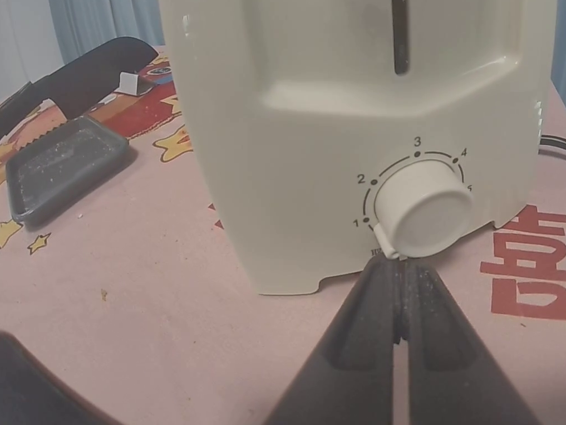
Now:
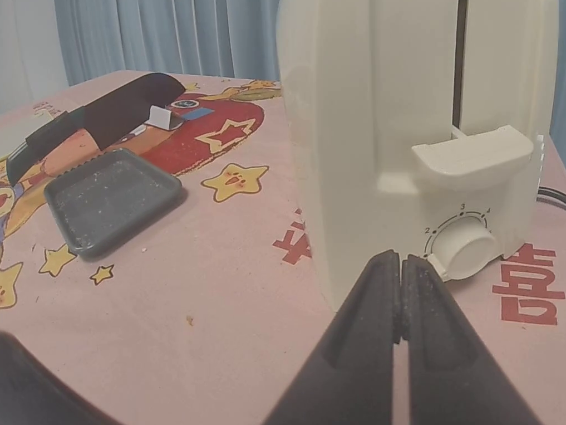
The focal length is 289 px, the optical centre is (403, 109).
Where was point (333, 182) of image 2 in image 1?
[203, 91]
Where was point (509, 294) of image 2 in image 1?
[504, 275]
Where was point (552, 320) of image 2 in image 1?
[565, 312]
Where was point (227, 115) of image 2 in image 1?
hidden
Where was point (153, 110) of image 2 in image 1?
[123, 76]
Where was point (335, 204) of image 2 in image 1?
[213, 129]
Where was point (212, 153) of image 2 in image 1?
[172, 113]
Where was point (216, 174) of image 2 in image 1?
[170, 133]
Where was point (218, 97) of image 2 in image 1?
hidden
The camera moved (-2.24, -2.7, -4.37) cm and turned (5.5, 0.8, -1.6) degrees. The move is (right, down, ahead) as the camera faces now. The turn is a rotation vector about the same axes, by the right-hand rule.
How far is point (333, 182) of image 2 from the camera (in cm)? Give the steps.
Match in image 1: (203, 91)
Lens distortion: too large to triangulate
Depth ≈ 10.4 cm
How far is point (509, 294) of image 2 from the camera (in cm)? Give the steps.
Match in image 1: (504, 275)
Lens distortion: too large to triangulate
Depth ≈ 13.9 cm
